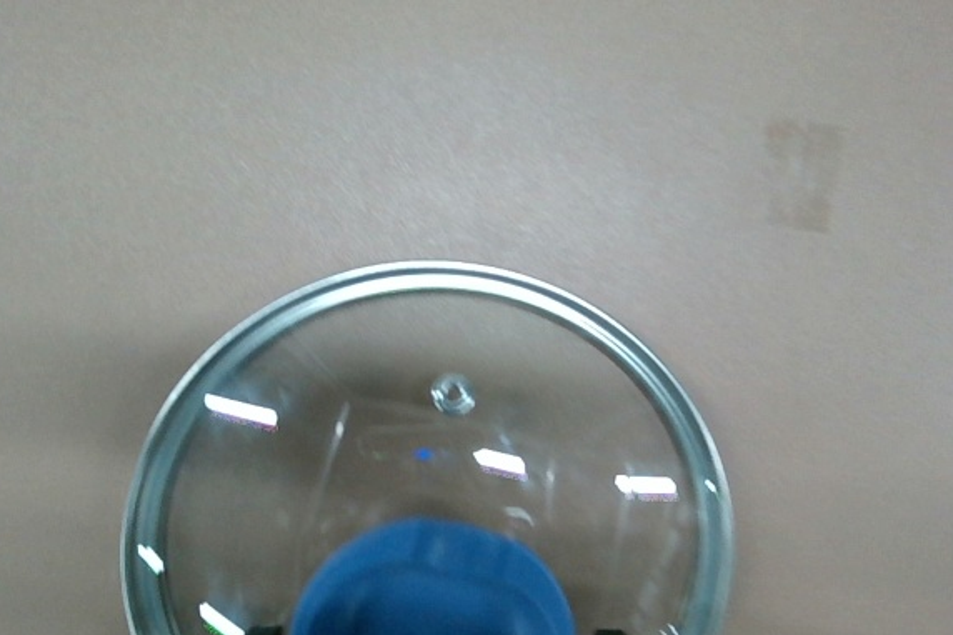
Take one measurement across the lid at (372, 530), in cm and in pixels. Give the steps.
True span ~ 17.2 cm
Edge pixels: (125, 530), (730, 530)
Span in the image = 730 - 125 = 605 px
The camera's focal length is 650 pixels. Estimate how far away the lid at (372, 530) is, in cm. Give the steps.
Depth = focal length * true span / span in the image = 650 * 17.2 / 605 = 18.5 cm
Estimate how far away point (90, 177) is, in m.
0.166
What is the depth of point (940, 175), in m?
0.182
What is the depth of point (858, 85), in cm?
17.7
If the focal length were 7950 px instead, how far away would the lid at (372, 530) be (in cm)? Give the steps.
Depth = focal length * true span / span in the image = 7950 * 17.2 / 605 = 226.0 cm
